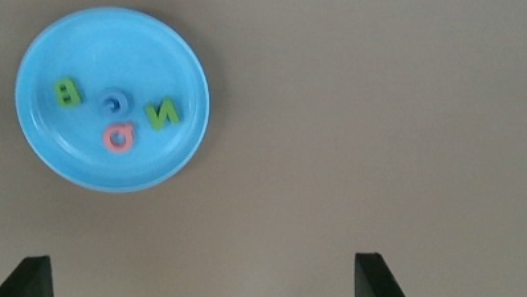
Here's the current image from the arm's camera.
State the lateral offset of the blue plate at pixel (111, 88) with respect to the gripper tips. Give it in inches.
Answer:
left: 4.7 inches
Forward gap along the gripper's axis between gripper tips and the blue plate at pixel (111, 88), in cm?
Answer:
approximately 38.6 centimetres
